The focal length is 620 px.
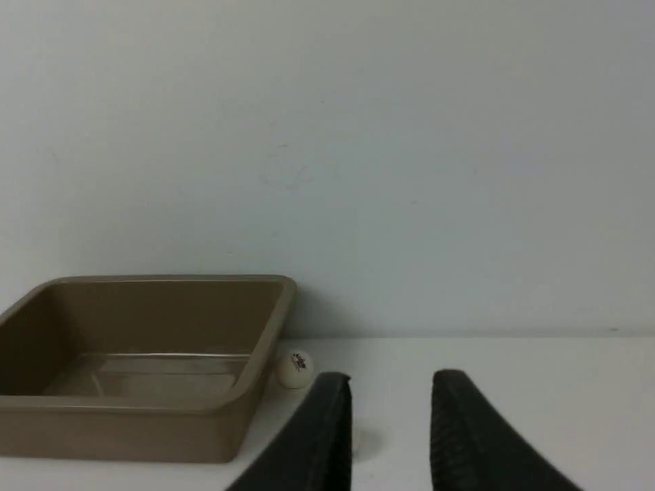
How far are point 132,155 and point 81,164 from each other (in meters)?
0.060

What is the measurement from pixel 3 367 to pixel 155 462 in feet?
0.708

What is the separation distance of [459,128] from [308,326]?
29.9 centimetres

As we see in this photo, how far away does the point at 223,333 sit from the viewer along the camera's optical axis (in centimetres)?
73.3

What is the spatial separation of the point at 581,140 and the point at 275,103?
30.8 cm

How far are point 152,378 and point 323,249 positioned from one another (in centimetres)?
24.4

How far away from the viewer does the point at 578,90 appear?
22.90 inches

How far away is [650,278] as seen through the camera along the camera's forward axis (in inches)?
25.92

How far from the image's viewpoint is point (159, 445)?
56.8 cm

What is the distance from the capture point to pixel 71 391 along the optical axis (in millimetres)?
719

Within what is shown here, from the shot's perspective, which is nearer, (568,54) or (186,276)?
(568,54)

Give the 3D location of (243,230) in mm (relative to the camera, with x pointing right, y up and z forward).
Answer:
(-93, 17, 704)

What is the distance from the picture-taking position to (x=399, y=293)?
0.715 metres

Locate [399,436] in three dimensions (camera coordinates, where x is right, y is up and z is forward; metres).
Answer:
(0.068, -0.181, 0.578)

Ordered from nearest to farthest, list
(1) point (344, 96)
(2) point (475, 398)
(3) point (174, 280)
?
(2) point (475, 398)
(1) point (344, 96)
(3) point (174, 280)

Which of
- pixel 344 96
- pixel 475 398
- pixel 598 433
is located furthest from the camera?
pixel 344 96

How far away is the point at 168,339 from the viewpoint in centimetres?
74.8

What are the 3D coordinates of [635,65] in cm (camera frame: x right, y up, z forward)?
(28.6, 16.8, 56.3)

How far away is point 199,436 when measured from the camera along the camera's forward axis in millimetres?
552

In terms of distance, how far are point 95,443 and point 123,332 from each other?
19.4cm

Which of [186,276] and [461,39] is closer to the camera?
[461,39]

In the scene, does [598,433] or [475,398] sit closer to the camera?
[475,398]

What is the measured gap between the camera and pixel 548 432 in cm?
55.5
